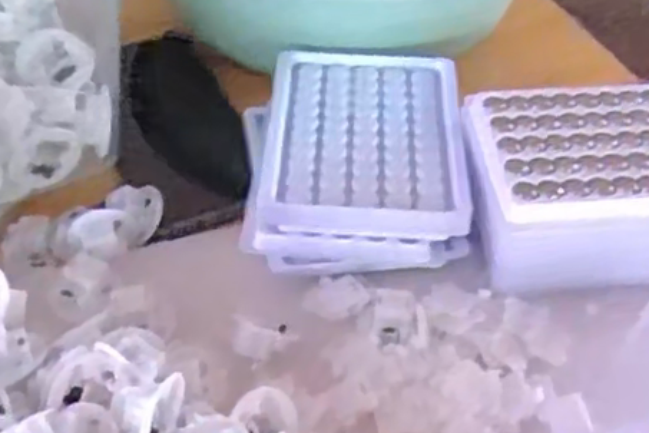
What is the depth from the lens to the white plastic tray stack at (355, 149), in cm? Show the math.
Opposite edges: (247, 199), (472, 199)
Physical span parallel to the image plane ≈ 11.7 cm
Apparent span = 472 - 247 = 225 px
Focal length ≈ 850 px
Distance = focal length · physical span / apparent span = 850 · 11.7 / 225 = 44.2 cm
